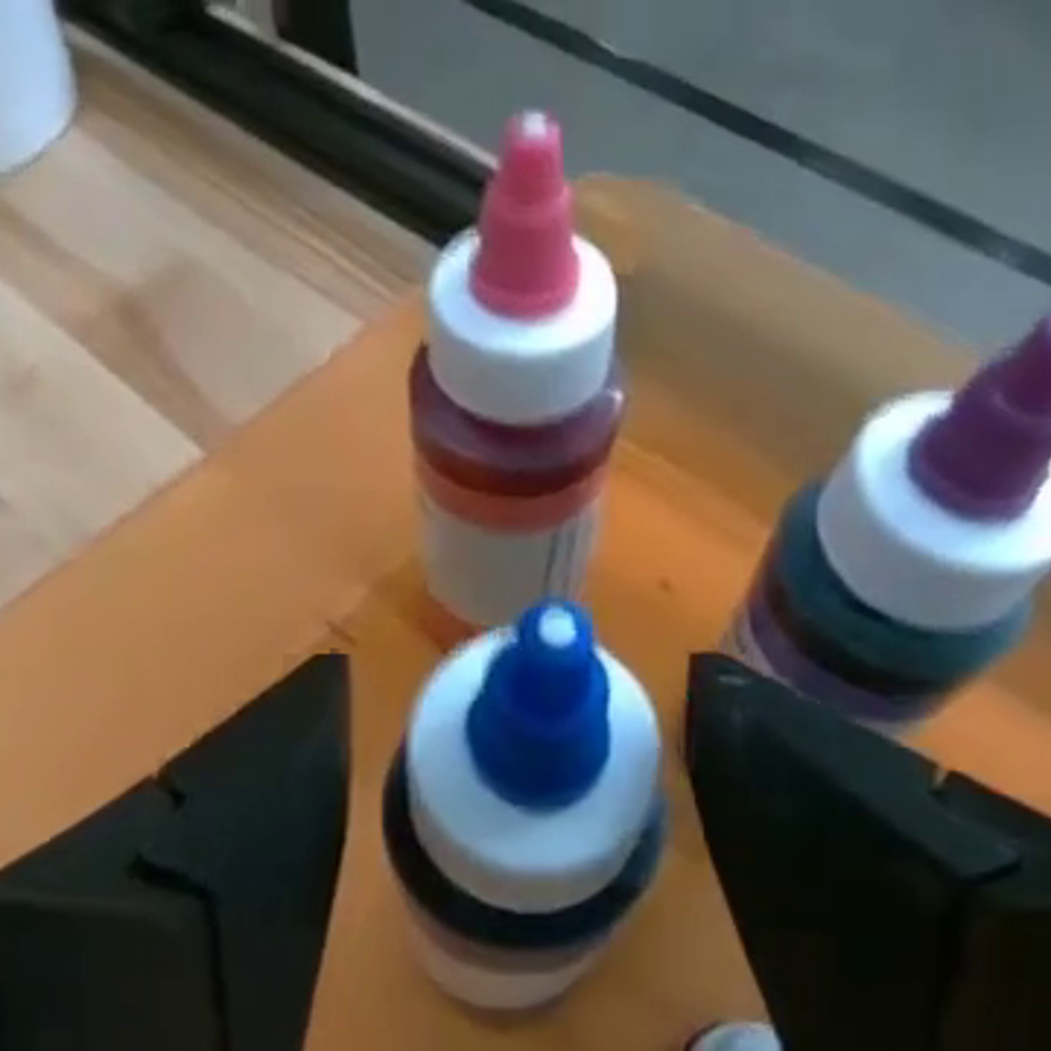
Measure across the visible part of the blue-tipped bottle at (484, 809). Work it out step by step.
Real size ≈ 3.4 cm
Opposite edges: (383, 817), (660, 797)
Size in the image = sqrt((660 - 383)^2 + (817 - 797)^2) = 278 px
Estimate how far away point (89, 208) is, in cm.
29.1
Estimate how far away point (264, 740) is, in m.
0.08
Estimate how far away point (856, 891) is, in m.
0.07
